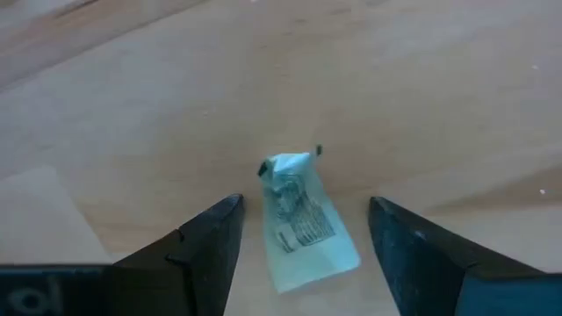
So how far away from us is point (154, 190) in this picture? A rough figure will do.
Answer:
4 inches.
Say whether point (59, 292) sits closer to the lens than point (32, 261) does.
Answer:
Yep.
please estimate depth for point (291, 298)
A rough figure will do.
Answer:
5 inches.
